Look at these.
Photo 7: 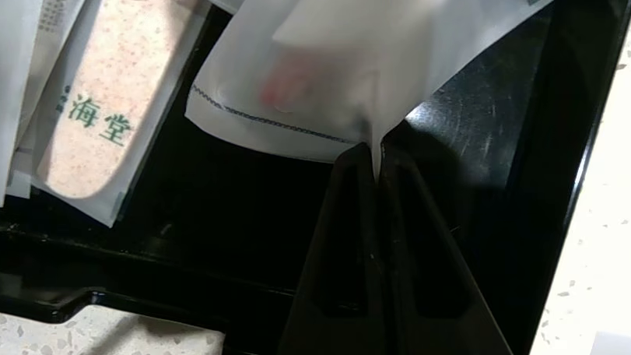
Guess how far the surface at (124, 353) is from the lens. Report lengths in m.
0.189 metres.
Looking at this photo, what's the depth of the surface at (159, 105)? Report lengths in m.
0.161 metres.
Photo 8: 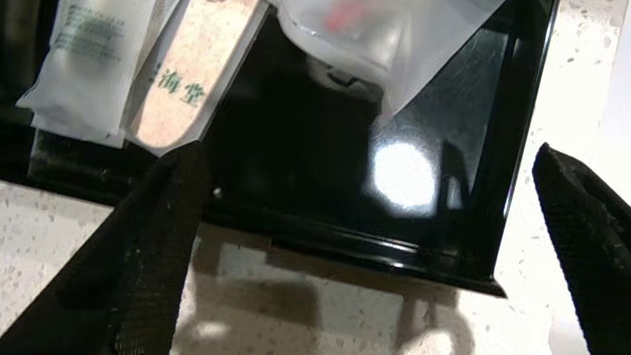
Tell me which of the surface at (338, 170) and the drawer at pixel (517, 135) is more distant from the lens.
The surface at (338, 170).
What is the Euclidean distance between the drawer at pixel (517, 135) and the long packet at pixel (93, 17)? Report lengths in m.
0.159 metres.
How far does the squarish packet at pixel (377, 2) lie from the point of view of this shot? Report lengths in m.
0.192 metres.
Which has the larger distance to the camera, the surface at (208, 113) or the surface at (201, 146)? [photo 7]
The surface at (201, 146).
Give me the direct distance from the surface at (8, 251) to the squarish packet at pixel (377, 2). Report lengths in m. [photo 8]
0.201 metres.
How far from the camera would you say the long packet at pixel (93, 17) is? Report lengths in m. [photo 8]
0.186 metres.
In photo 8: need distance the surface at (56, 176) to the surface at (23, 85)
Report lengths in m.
0.040 metres.
